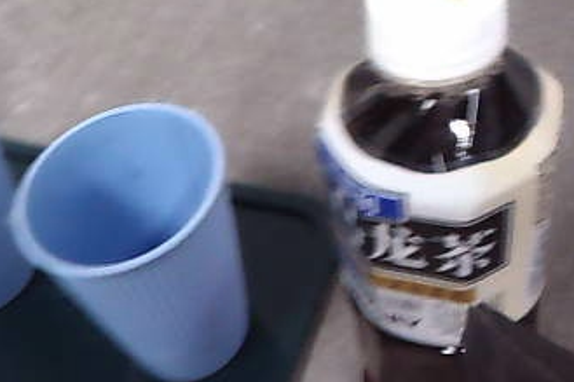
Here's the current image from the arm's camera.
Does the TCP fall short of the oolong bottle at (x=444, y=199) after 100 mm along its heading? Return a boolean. False
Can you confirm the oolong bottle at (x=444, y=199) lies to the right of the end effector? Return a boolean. True
